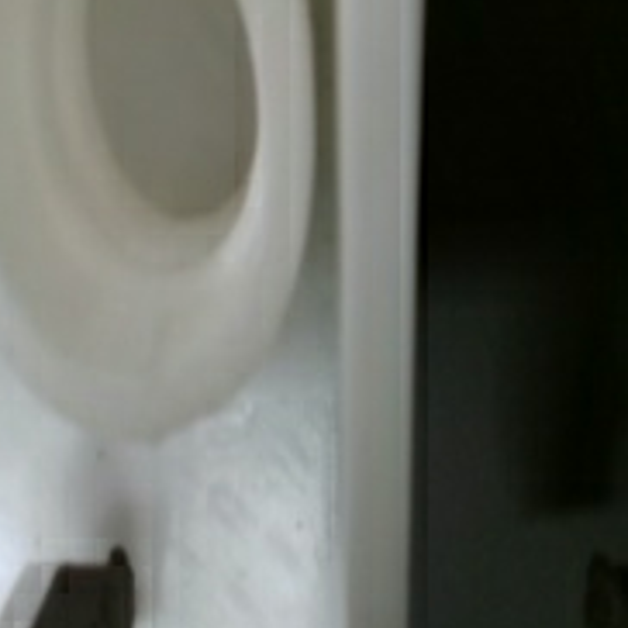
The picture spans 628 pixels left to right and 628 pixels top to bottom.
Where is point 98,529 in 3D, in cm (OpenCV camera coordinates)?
(-4.2, 2.4, 10.8)

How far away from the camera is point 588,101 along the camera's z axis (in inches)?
3.56

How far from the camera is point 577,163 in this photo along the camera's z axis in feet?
0.304

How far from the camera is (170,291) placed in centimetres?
8.8

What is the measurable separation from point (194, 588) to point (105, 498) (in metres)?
0.020

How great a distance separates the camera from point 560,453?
105mm

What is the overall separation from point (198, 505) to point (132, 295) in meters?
0.031

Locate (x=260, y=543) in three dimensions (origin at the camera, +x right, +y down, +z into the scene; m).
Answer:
(-0.011, 0.026, 0.108)

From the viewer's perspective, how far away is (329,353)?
0.328 feet

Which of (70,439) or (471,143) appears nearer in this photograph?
(471,143)

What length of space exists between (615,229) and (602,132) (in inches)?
0.41

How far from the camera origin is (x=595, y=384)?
10.2 centimetres

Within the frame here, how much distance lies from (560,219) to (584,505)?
0.114 ft

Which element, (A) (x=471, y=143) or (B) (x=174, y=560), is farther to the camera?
(B) (x=174, y=560)

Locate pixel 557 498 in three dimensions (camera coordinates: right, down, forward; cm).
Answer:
(4.7, 2.0, 10.4)

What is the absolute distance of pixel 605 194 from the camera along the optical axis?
94 millimetres

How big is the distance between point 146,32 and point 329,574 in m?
0.067

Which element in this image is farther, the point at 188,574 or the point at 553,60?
the point at 188,574

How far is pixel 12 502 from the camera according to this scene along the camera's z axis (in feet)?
0.351

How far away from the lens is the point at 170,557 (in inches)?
4.30
